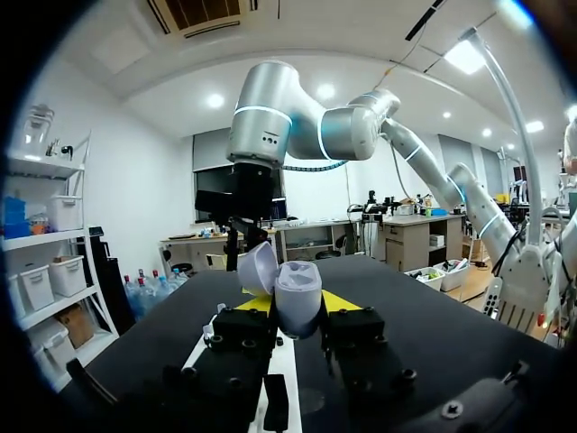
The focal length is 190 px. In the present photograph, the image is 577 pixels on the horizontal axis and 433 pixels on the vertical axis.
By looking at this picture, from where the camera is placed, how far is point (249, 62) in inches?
52.76

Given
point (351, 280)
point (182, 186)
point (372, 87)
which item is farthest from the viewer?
point (182, 186)

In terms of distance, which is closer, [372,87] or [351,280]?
[351,280]

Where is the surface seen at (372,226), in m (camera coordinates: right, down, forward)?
(1.038, 0.090, 2.472)

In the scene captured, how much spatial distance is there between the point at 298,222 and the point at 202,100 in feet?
6.821

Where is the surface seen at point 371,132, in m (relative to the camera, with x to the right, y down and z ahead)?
(0.131, -0.155, 0.290)

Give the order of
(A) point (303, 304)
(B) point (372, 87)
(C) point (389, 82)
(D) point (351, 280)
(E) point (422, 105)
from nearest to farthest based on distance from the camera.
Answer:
(A) point (303, 304) → (D) point (351, 280) → (C) point (389, 82) → (B) point (372, 87) → (E) point (422, 105)

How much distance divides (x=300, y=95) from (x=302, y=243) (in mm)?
2548

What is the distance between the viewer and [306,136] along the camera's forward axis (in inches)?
11.89

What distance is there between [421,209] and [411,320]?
2.570m

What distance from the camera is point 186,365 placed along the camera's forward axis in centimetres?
17.4

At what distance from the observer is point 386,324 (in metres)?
0.261

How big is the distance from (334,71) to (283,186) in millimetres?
1820

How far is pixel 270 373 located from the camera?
0.181 meters

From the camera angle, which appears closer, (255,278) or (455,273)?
(255,278)

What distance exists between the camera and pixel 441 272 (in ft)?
4.342

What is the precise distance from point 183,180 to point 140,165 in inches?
42.41

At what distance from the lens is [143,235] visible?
179.2 cm

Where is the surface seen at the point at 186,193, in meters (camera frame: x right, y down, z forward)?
(-1.903, -0.460, 2.838)

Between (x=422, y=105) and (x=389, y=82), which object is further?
(x=422, y=105)

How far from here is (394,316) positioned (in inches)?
10.99

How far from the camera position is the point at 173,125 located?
2.183 meters

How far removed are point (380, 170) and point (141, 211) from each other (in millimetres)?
3576
